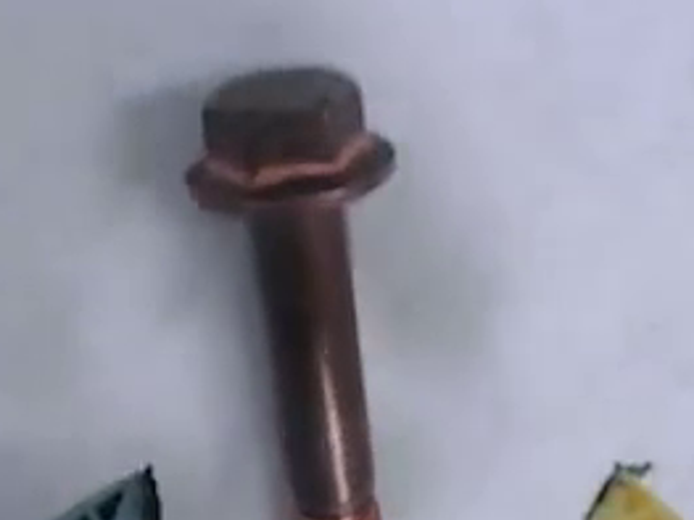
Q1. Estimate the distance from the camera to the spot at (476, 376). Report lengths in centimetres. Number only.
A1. 14.6

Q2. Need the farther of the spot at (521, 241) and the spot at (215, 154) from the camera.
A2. spot at (521, 241)

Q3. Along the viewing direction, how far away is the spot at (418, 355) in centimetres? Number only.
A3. 14.4

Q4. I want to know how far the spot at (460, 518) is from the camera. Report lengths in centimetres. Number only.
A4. 15.0

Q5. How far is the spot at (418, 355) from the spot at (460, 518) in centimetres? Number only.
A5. 2.3

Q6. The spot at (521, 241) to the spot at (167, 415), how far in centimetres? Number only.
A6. 4.7

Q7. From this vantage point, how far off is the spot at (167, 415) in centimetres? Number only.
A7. 13.9

